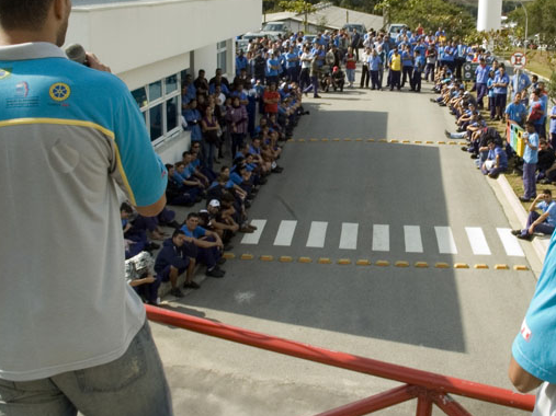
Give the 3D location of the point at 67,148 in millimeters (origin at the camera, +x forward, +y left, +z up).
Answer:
(2178, 588, 168)

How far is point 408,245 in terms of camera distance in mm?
16845

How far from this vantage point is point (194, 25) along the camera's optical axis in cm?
1992

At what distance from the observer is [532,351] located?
7.09 ft

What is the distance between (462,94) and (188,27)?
45.8 ft

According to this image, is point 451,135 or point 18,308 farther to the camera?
point 451,135

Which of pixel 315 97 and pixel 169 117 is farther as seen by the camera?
pixel 315 97

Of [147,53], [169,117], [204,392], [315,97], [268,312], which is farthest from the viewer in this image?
[315,97]

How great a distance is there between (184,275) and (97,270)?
1217 centimetres

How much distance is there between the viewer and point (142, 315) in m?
2.56

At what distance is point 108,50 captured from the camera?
1416 cm

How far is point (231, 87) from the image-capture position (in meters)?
24.0

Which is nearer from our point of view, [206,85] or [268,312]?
[268,312]

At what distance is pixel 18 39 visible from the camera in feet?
7.61

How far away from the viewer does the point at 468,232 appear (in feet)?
58.2

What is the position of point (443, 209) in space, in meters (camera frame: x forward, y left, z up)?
(19.33, -4.22, -0.04)

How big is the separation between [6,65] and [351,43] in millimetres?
45179

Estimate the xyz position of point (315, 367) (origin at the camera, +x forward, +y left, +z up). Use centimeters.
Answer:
(1095, -53, -227)

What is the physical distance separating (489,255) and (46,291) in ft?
49.6

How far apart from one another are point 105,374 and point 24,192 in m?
0.63

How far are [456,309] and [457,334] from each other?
1.04 metres

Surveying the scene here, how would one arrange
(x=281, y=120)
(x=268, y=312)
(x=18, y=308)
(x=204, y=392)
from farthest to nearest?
(x=281, y=120), (x=268, y=312), (x=204, y=392), (x=18, y=308)

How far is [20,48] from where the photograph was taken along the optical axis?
225cm
